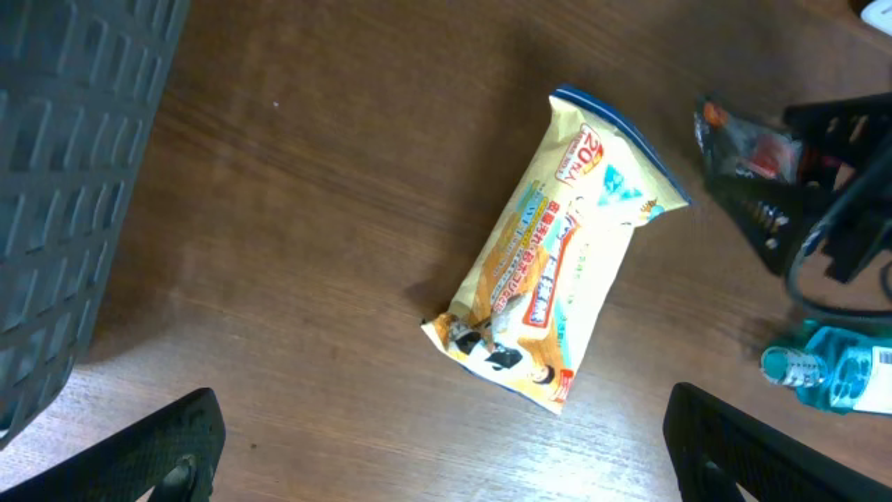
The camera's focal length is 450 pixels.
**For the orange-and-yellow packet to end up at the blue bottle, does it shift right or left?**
right

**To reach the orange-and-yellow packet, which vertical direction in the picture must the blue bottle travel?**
up

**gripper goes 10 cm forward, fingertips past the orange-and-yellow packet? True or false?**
false

